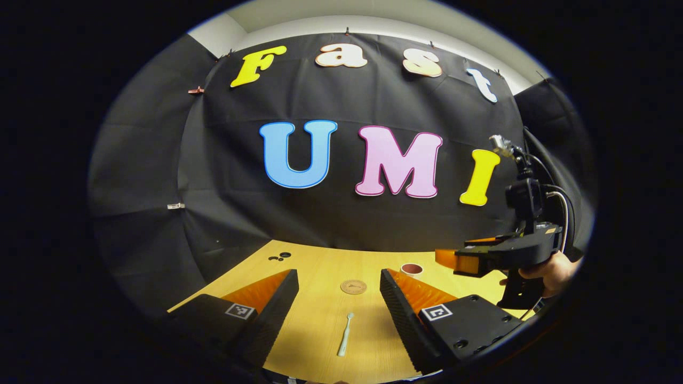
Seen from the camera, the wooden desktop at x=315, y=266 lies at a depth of 627 millimeters.
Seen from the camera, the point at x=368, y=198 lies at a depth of 708 millimeters.
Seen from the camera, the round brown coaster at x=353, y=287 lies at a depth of 503 millimeters.
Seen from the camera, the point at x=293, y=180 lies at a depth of 685 millimeters.
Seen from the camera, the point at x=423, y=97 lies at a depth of 597 millimeters.
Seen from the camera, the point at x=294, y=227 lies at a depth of 799 millimeters.
